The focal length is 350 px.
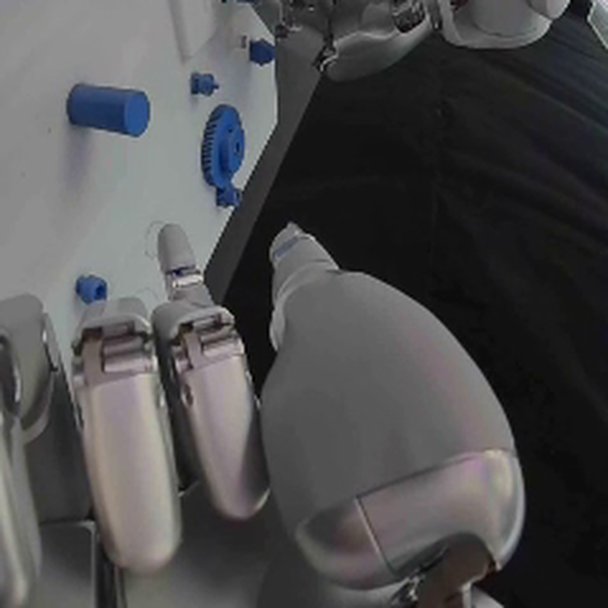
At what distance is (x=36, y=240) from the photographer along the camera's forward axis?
4.70 inches

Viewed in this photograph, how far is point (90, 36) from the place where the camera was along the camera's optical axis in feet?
0.387

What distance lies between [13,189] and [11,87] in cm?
3.2

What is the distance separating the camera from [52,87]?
107mm

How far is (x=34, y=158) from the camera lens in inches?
4.26

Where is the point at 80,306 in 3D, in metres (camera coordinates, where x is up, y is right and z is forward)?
(-0.003, -0.119, 0.159)

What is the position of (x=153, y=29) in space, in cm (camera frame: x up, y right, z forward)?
(12.6, -8.6, 16.0)

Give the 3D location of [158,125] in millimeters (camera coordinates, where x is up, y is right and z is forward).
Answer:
(91, -93, 195)

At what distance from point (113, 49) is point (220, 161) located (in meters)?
0.152

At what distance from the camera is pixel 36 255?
0.397 ft

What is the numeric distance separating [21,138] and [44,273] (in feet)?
0.165

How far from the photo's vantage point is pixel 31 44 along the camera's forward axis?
9.1 cm

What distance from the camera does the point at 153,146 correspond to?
0.646ft

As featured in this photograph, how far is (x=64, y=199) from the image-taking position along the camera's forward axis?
13.1 cm

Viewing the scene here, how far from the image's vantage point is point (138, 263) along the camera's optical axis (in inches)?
8.44
